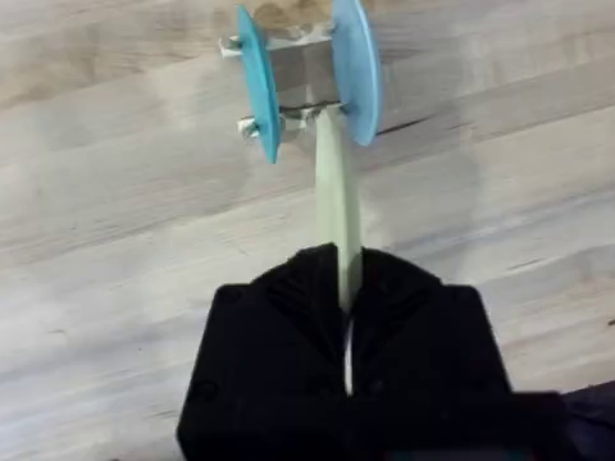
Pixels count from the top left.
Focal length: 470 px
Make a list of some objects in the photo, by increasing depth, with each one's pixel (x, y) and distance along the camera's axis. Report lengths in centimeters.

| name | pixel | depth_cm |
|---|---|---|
| blue plate | [259, 77] | 29.9 |
| blue plate | [356, 65] | 34.6 |

